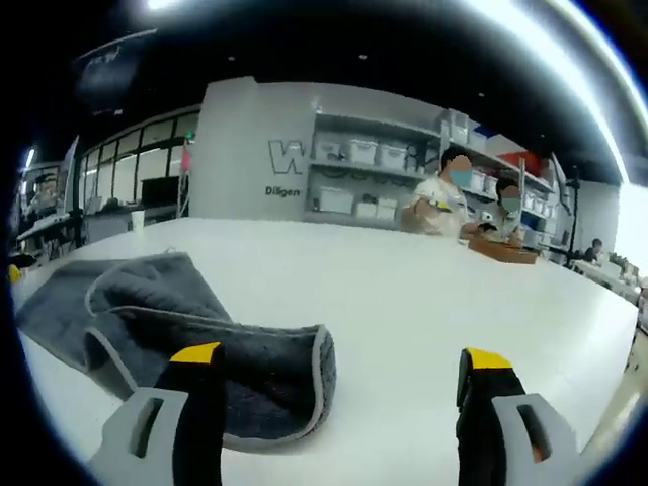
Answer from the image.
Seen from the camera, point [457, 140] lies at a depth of 81.1 inches.
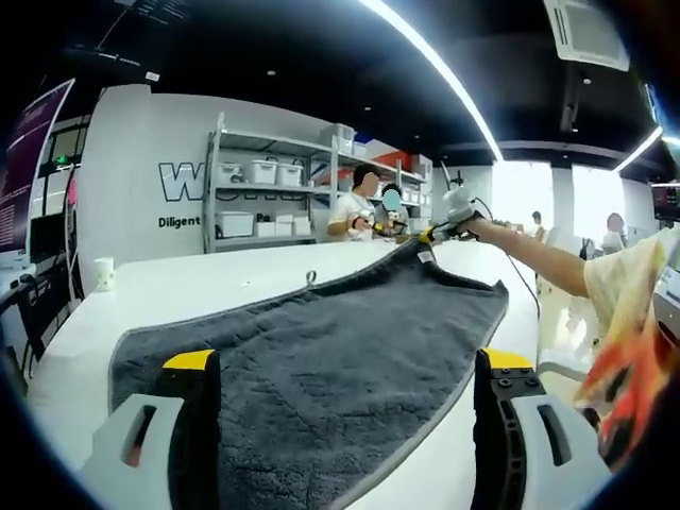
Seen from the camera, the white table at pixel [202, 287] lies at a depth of 18.2 inches.
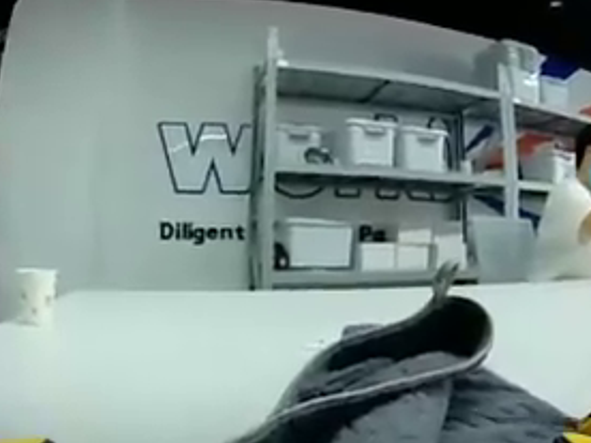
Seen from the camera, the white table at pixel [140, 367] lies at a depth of 17.2 inches.
